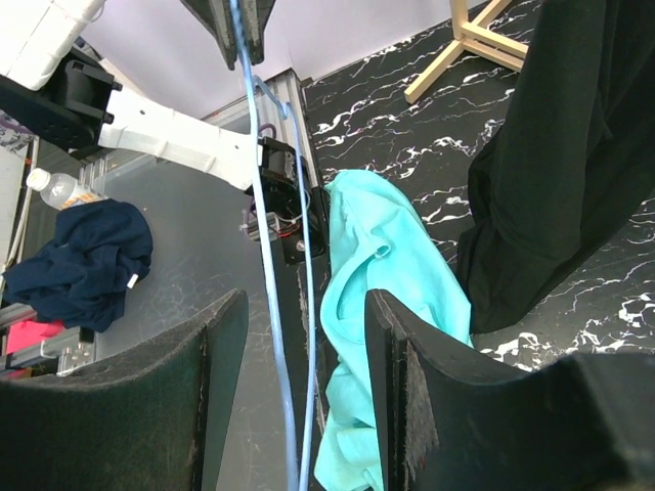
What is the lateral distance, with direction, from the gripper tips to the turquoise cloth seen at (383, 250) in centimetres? 8.7cm to the right.
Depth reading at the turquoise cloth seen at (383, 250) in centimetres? 54.6cm.
